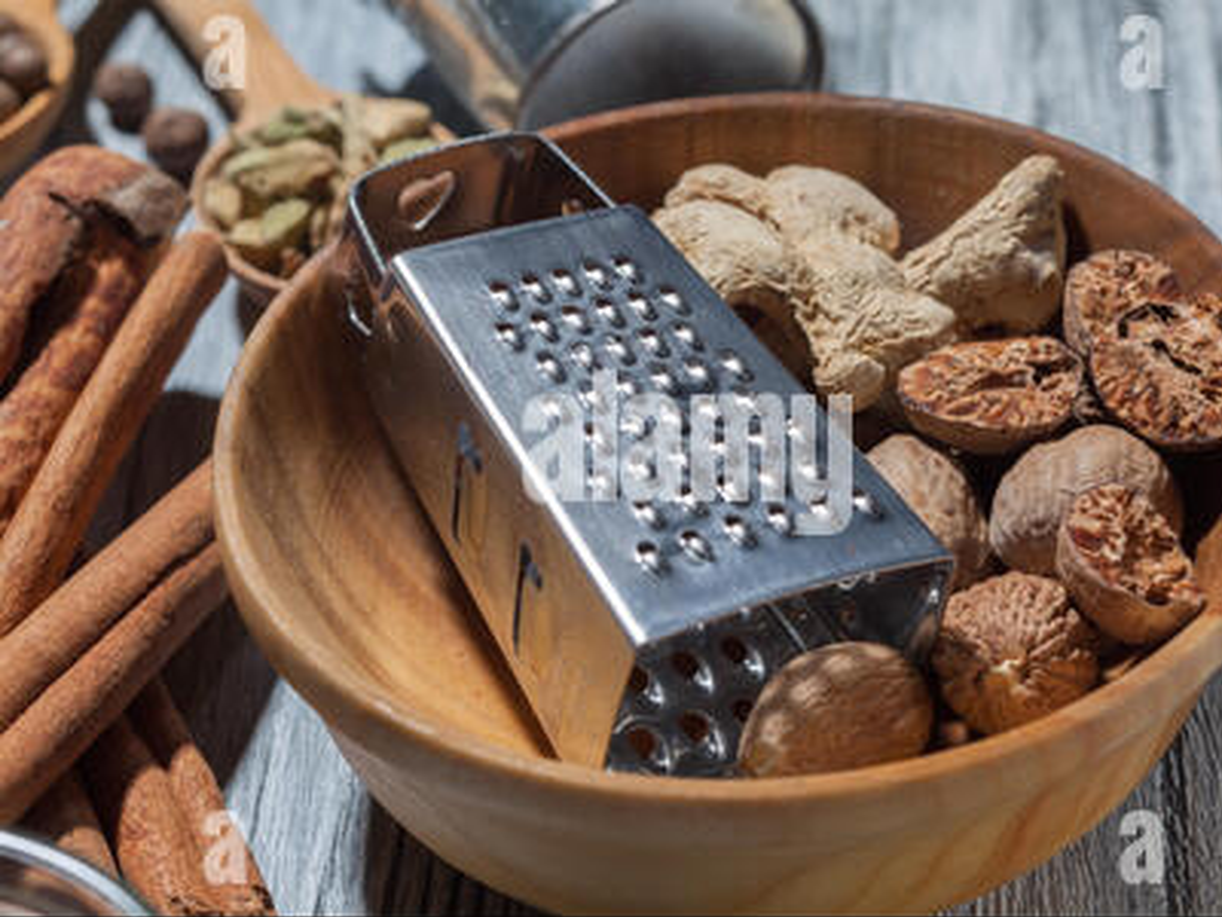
[request] What depth would a depth sensor at the camera report for the metal grater at [612, 563]?
[reply] 26.9 centimeters
